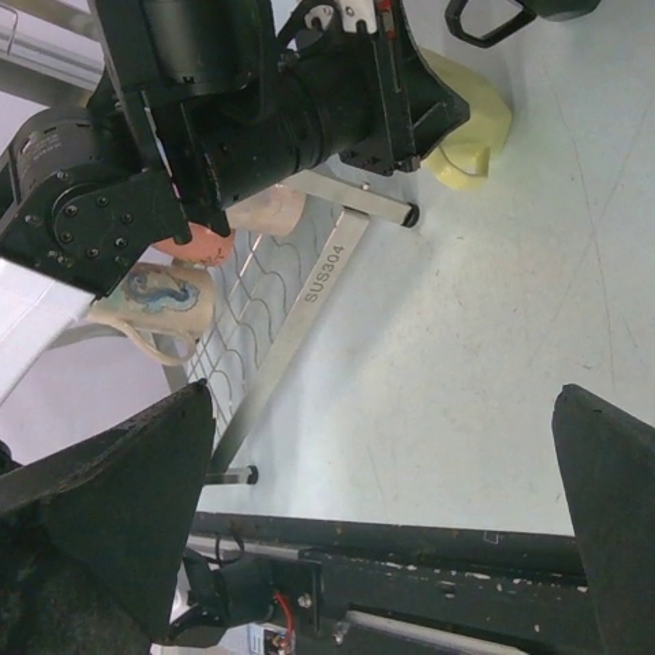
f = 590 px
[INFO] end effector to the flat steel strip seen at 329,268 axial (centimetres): 30.5
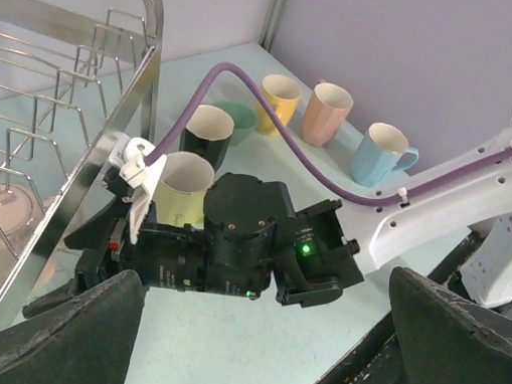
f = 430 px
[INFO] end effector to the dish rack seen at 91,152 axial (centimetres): 12.4
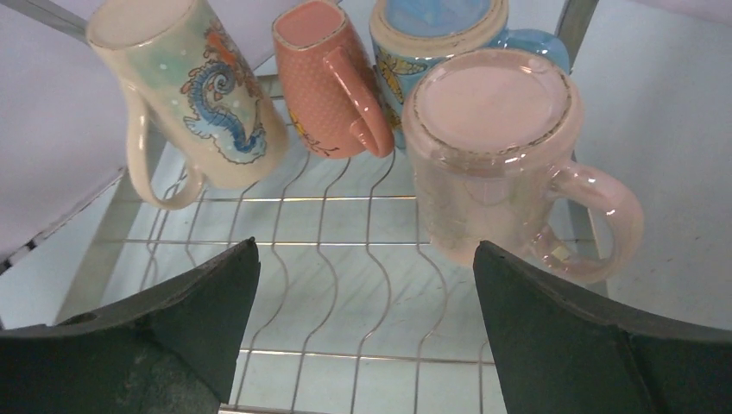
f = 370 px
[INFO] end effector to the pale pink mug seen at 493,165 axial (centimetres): 3.6
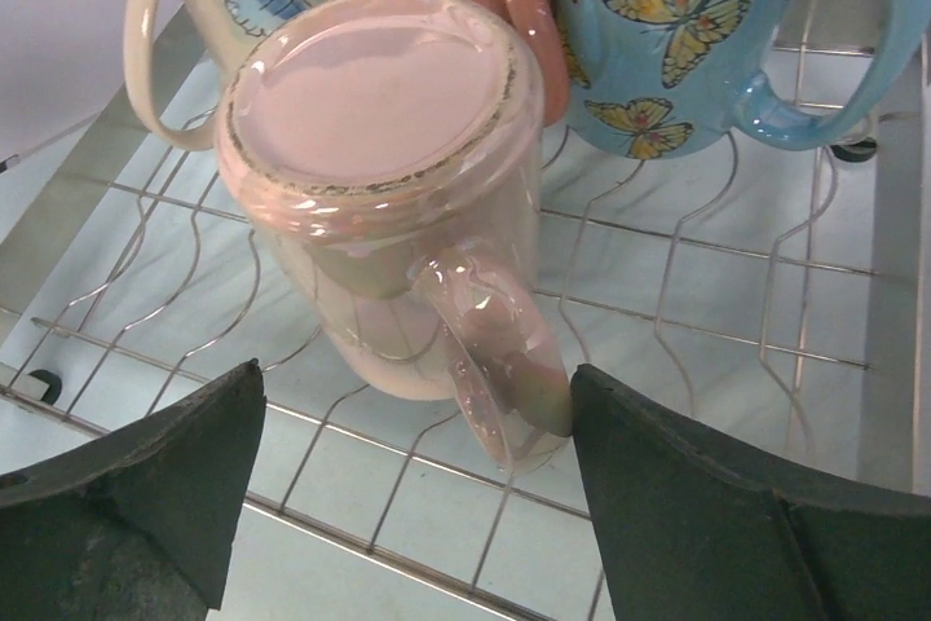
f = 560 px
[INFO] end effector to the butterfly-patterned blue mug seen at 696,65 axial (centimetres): 11.5
